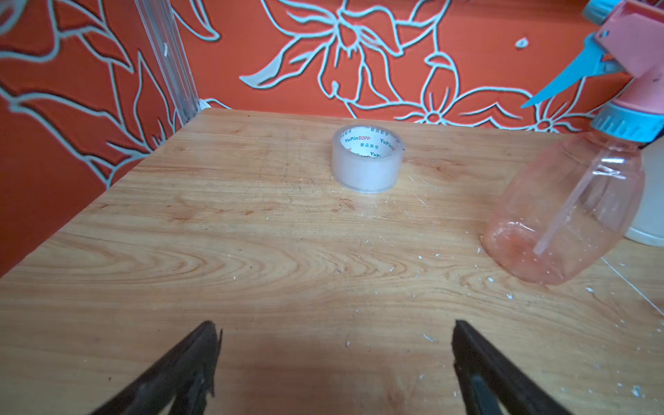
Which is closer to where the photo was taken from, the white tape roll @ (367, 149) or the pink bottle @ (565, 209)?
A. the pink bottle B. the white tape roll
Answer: A
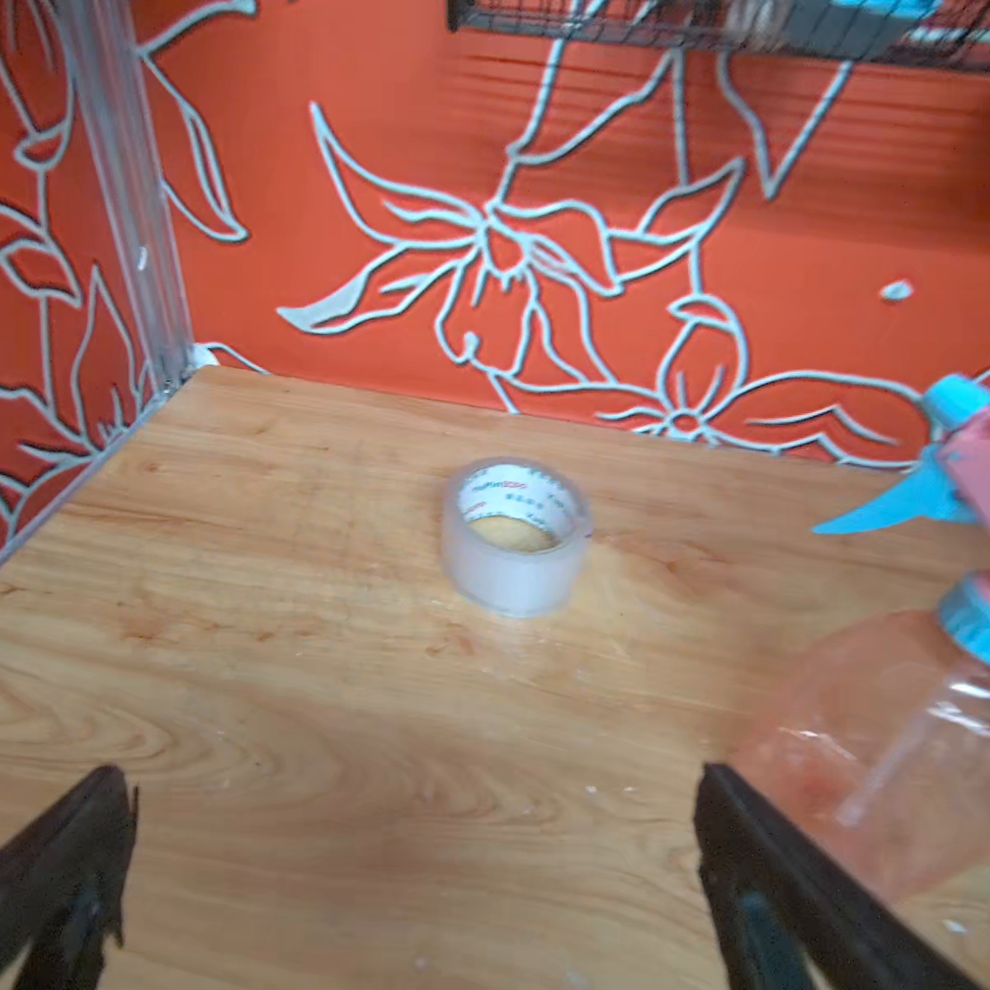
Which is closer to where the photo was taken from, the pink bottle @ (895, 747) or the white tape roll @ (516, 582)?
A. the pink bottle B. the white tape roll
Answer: A
